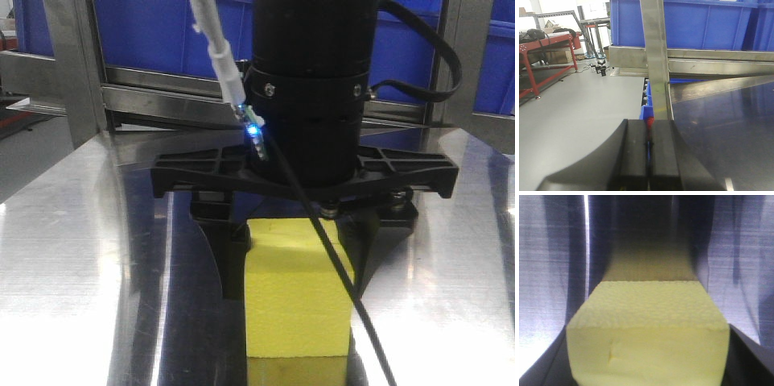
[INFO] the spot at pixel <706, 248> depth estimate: 133 millimeters.
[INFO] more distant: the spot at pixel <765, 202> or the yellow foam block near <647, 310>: The spot at pixel <765, 202>.
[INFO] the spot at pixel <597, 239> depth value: 133 millimeters.
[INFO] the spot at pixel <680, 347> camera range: 77 millimeters.
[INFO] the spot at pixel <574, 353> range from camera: 73 millimeters.
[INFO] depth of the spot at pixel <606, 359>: 74 millimeters.
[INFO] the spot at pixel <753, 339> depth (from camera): 150 millimeters.
